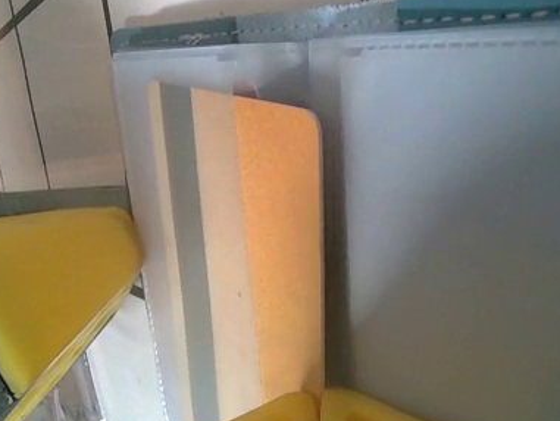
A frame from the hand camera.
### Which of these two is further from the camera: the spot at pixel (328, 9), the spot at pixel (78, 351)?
the spot at pixel (78, 351)

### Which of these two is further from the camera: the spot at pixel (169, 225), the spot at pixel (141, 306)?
the spot at pixel (141, 306)

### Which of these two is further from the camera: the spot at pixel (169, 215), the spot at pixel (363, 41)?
the spot at pixel (169, 215)

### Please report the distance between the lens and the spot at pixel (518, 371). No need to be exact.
0.06m

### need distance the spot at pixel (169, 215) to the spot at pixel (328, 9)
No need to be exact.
0.06m

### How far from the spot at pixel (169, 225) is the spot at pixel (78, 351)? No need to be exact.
0.05m

